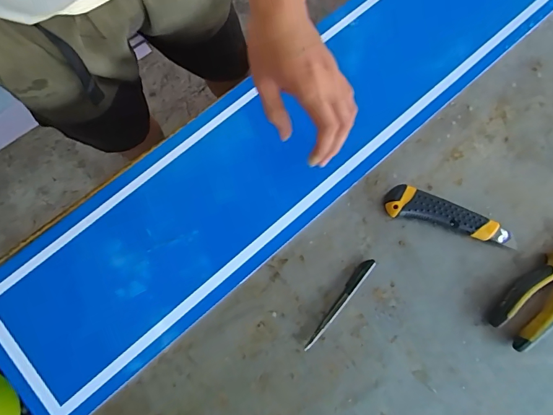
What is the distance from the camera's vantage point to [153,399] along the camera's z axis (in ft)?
1.45

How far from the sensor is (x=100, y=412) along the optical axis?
1.434 ft

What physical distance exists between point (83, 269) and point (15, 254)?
0.28m

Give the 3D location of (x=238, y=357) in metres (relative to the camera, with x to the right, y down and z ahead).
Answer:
(-0.044, 0.175, 0.458)

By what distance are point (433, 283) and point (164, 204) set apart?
0.55m

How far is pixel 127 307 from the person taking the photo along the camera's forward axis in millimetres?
756

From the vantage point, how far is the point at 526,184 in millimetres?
517

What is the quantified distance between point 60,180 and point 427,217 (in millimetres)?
1175

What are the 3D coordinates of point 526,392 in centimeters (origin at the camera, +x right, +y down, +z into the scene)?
(28.8, 21.3, 45.6)

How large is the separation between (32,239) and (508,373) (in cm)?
59.4

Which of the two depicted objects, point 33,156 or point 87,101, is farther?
point 33,156

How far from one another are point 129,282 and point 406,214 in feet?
1.81

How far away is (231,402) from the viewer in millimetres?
443

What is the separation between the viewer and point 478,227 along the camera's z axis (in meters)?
0.48

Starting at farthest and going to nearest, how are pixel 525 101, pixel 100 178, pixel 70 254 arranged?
pixel 100 178
pixel 70 254
pixel 525 101

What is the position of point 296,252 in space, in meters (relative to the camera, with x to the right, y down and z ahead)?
(0.024, 0.055, 0.483)

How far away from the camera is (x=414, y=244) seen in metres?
0.49

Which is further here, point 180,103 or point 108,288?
point 180,103

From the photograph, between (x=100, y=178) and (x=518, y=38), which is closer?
(x=518, y=38)

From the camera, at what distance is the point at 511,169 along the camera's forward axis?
0.52m

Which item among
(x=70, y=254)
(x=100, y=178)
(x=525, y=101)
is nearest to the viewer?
(x=525, y=101)

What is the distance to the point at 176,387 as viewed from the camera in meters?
0.45

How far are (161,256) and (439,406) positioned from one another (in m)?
0.56
